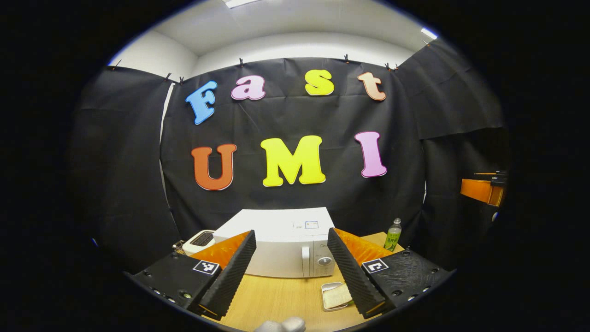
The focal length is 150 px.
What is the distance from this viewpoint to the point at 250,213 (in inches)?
22.67

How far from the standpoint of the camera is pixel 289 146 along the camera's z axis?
775mm

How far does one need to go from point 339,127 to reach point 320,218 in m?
0.577

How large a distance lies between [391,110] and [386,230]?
34.58 inches

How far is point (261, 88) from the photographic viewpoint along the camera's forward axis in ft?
2.519

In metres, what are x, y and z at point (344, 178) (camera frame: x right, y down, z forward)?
(0.271, 0.058, 0.757)

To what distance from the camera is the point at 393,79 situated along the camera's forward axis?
29.05 inches

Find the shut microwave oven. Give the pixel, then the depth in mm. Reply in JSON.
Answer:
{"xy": [276, 251], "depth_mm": 358}

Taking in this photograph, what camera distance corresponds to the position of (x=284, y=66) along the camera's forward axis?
76.7 cm

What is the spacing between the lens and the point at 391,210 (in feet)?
2.421

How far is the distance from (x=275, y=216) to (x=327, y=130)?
57.3 cm

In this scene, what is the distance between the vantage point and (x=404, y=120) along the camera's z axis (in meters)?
0.711

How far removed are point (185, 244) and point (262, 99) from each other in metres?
0.918

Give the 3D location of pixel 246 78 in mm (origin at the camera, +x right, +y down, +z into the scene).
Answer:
(-310, -673, 759)

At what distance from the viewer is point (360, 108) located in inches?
30.33
